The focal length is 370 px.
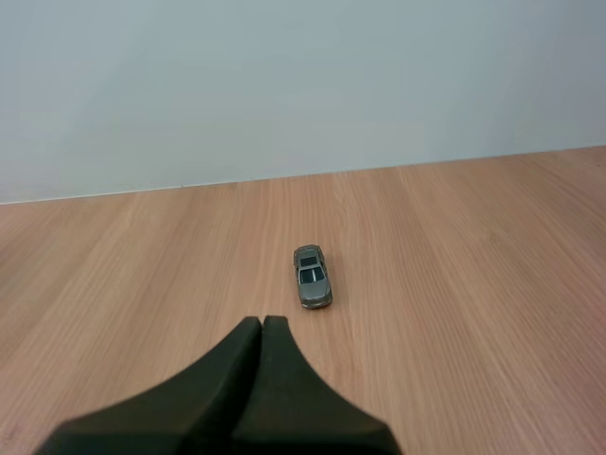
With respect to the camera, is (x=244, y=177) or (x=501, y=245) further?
(x=244, y=177)

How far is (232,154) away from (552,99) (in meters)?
0.39

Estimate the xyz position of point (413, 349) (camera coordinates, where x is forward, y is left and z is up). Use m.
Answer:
(0.251, -0.074, -0.081)

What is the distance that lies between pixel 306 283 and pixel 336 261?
0.05m

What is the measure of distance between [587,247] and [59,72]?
56.0 cm

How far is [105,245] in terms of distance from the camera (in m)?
0.40

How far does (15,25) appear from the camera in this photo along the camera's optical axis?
1.239 ft

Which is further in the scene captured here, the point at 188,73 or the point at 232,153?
the point at 232,153

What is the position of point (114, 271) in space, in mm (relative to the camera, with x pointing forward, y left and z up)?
(357, 187, -39)

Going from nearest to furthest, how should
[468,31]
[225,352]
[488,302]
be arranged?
1. [225,352]
2. [488,302]
3. [468,31]

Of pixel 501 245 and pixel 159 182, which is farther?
pixel 159 182

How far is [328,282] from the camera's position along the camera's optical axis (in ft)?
0.95

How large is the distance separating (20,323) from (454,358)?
13.80 inches

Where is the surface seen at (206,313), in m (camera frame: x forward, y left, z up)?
(0.299, 0.080, -0.067)

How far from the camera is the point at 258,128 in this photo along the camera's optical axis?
0.45 metres

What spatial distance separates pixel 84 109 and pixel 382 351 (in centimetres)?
42.6

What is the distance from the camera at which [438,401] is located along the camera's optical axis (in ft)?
0.72

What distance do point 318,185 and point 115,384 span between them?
0.972 feet

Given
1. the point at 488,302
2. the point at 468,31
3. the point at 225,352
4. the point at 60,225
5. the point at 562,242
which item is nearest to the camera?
the point at 225,352

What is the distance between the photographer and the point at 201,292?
1.049ft

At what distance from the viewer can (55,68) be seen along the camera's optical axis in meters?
0.40

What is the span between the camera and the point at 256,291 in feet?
1.03

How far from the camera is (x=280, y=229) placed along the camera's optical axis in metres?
0.38
